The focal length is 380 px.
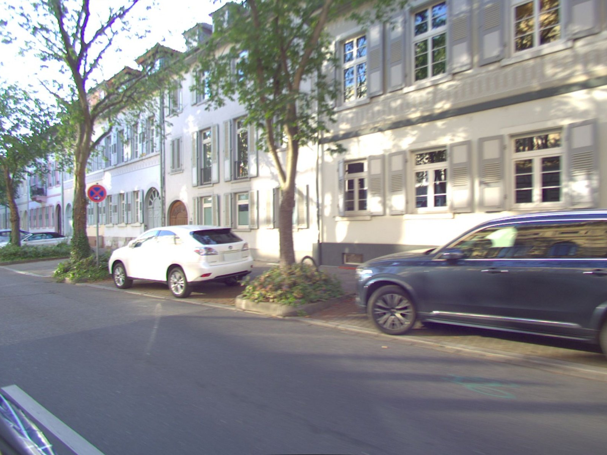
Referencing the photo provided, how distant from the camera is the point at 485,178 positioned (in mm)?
9025

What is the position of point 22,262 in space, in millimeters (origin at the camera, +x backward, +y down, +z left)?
(-19229, 1696, 13983)

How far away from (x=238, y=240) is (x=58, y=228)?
3453 cm

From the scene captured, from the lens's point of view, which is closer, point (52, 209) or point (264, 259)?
point (264, 259)

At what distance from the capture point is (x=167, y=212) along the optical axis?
20640 millimetres

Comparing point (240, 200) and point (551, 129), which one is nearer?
point (551, 129)

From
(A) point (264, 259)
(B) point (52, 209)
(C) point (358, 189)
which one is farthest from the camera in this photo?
(B) point (52, 209)

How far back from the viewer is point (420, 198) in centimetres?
1058

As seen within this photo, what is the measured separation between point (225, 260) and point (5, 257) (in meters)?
16.5

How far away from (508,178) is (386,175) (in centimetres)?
331

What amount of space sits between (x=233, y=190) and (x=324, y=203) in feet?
17.2

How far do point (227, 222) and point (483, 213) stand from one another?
1081 centimetres

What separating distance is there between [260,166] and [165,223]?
8.41m

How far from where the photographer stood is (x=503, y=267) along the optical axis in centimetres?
467

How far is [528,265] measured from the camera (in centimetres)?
451

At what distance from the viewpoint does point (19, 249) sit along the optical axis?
21.2m

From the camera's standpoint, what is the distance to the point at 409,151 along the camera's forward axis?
34.6ft

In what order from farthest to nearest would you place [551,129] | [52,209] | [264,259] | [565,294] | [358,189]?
1. [52,209]
2. [264,259]
3. [358,189]
4. [551,129]
5. [565,294]

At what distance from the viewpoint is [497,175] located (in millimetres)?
8849

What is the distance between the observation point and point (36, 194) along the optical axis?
38313mm

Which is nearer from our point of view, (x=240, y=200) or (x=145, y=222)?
(x=240, y=200)

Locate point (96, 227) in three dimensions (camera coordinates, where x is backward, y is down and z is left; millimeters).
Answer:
(-28403, 18, 15292)

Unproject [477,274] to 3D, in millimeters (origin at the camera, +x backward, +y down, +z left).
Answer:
(-4843, 593, -2257)
